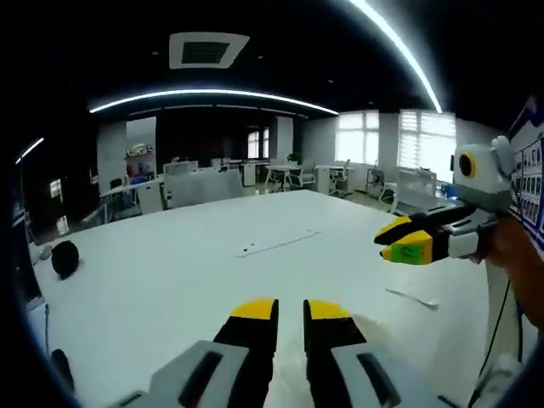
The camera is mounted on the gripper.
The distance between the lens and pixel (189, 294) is 293 millimetres.
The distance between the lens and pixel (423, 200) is 1465 millimetres.
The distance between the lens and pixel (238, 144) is 5264 millimetres.
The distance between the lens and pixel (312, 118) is 5771 millimetres.
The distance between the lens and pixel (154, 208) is 2330 millimetres.
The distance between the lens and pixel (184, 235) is 535 millimetres.
